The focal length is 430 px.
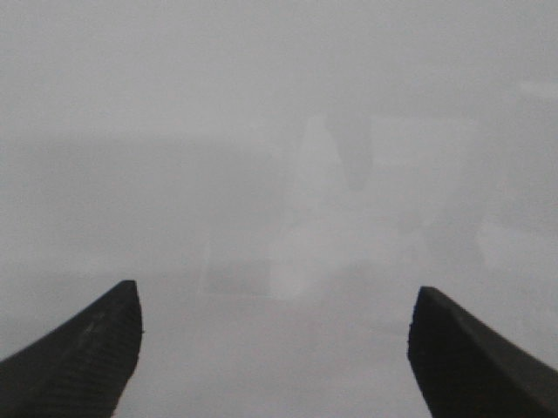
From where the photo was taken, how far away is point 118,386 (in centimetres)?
9.8

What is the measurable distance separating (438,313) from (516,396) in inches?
1.20

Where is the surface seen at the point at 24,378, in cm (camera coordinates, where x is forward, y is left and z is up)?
(6.9, 4.1, -3.0)

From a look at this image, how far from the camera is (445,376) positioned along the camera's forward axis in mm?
95

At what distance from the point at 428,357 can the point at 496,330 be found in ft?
0.51

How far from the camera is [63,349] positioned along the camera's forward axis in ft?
0.26

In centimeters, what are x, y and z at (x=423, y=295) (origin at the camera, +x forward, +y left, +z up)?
(11.6, -3.9, -2.8)

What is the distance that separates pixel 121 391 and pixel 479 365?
79 mm

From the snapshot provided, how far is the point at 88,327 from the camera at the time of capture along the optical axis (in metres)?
0.09

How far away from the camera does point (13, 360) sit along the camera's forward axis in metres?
0.07

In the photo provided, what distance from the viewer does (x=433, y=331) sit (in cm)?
10.0

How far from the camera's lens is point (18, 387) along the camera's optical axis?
66 mm

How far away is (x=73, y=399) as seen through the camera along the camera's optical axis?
0.08 meters

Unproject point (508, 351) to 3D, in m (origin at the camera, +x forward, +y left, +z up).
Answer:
(0.083, -0.044, -0.031)

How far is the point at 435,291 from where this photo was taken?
0.11 m
